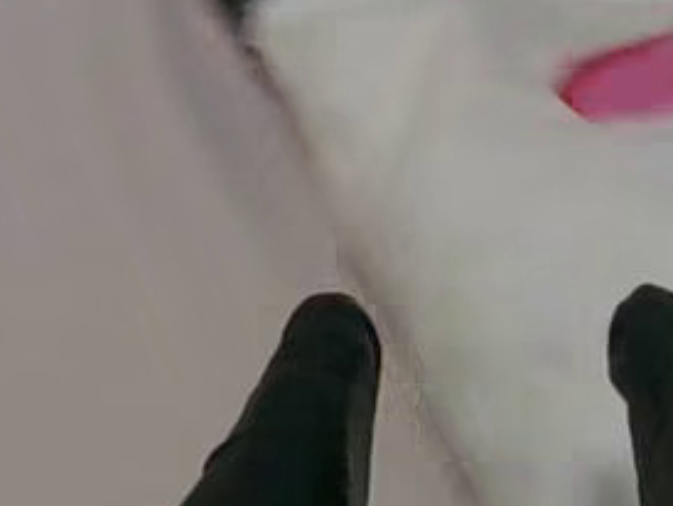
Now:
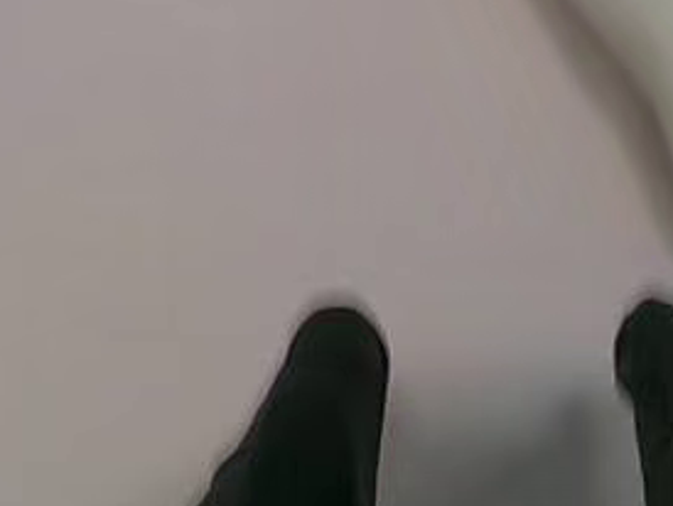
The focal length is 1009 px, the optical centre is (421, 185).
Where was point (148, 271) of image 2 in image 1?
out of view
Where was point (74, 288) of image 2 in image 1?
out of view
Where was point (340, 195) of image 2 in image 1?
out of view
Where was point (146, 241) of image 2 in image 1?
out of view
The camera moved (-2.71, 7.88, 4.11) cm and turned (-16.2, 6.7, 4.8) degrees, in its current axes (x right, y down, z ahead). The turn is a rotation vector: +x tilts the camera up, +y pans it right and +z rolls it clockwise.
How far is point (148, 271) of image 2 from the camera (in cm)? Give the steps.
In image 1: out of view, so can't triangulate
Estimated depth ≈ 22.6 cm
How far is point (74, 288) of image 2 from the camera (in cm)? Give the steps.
In image 1: out of view, so can't triangulate
Estimated depth ≈ 22.6 cm
